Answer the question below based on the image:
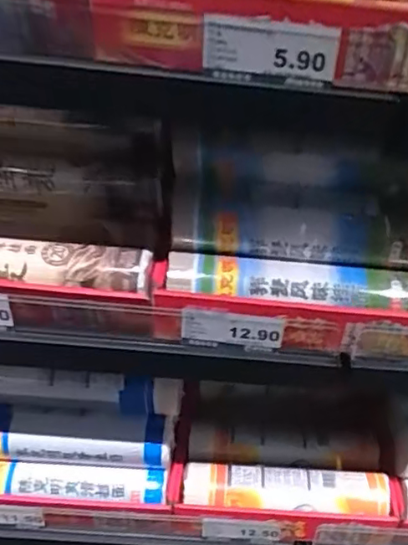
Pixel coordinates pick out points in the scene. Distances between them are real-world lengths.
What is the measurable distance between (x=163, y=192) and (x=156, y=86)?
14.7 cm

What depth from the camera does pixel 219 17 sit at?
39.4 centimetres

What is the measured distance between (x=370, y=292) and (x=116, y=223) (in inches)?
10.23

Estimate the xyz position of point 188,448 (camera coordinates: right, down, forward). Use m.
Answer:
(-0.020, 0.221, 0.700)

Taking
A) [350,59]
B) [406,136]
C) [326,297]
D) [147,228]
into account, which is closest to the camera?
[350,59]

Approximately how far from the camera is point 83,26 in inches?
17.17

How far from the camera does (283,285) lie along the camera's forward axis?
1.632 feet

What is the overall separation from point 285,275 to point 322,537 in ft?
1.11

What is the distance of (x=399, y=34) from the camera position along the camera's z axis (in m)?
0.39

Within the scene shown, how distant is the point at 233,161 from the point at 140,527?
1.385 ft

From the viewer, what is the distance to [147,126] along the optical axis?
531mm

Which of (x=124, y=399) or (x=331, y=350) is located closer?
(x=331, y=350)

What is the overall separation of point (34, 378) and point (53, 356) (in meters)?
0.14

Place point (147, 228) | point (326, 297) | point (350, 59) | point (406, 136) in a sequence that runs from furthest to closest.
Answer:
point (147, 228) > point (326, 297) > point (406, 136) > point (350, 59)

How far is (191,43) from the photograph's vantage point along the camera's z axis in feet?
1.33

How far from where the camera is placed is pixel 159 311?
1.655 feet

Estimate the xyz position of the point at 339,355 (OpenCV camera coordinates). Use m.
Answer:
(0.126, 0.077, 0.517)

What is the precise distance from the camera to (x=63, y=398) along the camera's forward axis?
65.3 centimetres

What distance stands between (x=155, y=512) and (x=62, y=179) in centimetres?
37.1

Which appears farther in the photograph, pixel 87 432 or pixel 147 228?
pixel 87 432

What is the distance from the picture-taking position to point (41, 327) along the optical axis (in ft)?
1.74

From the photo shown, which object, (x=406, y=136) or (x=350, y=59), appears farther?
(x=406, y=136)

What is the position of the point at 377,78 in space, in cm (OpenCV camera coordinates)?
(11.9, -13.0, 40.2)
